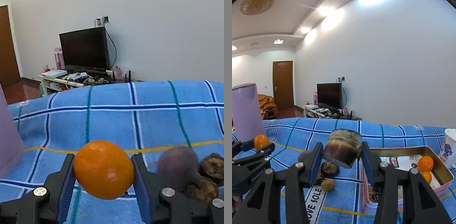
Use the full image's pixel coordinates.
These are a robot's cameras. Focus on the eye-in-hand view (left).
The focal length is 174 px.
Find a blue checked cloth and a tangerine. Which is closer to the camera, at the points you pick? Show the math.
Blue checked cloth: at (157, 117), depth ≈ 27.9 cm
Tangerine: at (104, 169), depth ≈ 9.4 cm
Depths: 9.4 < 27.9
Answer: tangerine
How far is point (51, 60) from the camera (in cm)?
271.5
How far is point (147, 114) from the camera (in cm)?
28.3
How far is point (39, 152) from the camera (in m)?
0.263
